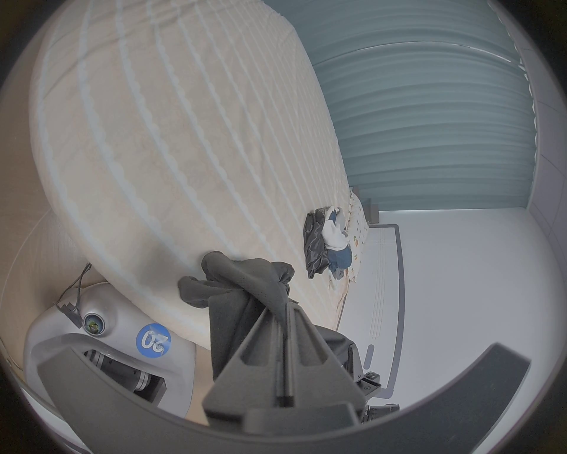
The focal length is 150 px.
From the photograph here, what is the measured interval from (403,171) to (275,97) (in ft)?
5.091

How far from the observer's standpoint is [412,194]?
1370mm

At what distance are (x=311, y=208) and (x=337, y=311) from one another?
2.543 feet

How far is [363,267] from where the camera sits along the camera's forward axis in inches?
45.96

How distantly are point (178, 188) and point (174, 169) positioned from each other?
0.100 feet

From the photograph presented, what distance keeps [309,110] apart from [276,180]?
0.527 m

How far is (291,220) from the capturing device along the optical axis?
471 mm

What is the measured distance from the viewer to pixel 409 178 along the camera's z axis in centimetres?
128.6

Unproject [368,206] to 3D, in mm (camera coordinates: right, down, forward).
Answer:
(1012, -245, 1657)

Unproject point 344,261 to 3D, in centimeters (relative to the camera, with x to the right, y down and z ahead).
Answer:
(29.6, 16.4, 69.7)

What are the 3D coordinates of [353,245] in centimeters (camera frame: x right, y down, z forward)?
(48.7, 12.6, 99.4)

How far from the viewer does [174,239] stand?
0.198 meters

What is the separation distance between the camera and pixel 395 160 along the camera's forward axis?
1.249 m

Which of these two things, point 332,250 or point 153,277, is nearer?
point 153,277

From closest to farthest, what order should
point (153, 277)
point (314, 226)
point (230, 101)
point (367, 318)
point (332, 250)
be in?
point (153, 277), point (230, 101), point (314, 226), point (332, 250), point (367, 318)

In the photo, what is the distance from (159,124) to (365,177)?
1.809 m

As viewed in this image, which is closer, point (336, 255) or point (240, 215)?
point (240, 215)

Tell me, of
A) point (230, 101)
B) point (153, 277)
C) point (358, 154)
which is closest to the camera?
point (153, 277)

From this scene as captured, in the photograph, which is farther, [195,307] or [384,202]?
[384,202]

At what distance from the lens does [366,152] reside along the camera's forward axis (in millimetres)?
1350

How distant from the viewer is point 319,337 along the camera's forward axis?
5.9cm

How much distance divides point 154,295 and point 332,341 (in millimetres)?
279

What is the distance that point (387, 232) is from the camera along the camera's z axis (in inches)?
52.93
